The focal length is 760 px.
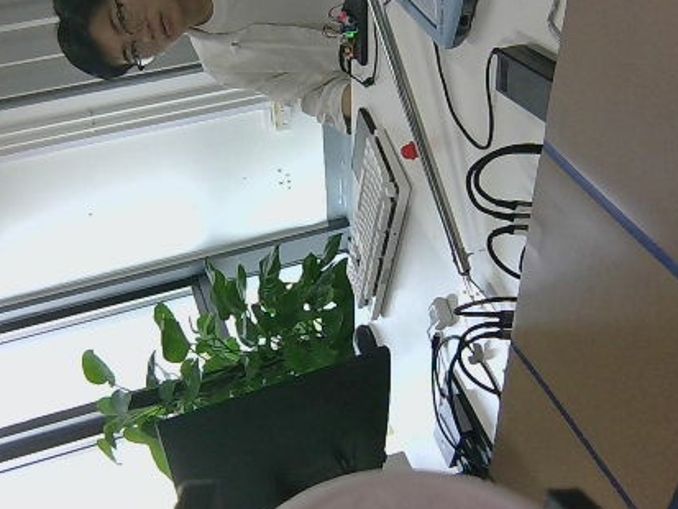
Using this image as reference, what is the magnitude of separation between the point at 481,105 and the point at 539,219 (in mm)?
253

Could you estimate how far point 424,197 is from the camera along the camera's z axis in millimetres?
1127

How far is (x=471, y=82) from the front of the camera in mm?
895

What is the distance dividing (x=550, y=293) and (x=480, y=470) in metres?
0.523

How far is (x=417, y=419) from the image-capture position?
1426mm

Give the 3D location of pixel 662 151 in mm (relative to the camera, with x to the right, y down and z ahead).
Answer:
(212, -67, 504)

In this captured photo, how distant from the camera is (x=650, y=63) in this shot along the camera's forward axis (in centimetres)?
49.3

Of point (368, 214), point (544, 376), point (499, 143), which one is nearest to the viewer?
point (544, 376)

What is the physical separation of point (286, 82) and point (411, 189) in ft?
1.989

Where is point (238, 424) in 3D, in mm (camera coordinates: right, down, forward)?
(-129, 219, 987)

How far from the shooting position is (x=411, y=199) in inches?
46.65

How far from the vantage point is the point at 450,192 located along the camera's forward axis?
3.410 feet

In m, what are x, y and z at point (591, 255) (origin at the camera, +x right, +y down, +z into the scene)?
(0.201, 0.001, 0.613)

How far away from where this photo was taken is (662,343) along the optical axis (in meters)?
0.557

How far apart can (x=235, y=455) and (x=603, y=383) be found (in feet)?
1.804

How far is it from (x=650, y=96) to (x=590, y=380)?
0.880 feet

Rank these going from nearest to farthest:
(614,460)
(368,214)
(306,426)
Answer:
(614,460) < (306,426) < (368,214)

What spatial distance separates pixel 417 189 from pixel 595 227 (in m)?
0.561

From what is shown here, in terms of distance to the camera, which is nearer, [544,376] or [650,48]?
[650,48]

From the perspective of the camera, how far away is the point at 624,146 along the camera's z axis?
0.540 m

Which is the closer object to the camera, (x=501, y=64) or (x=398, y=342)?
(x=501, y=64)

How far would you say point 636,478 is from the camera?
2.087ft

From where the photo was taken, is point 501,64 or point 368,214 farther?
point 368,214
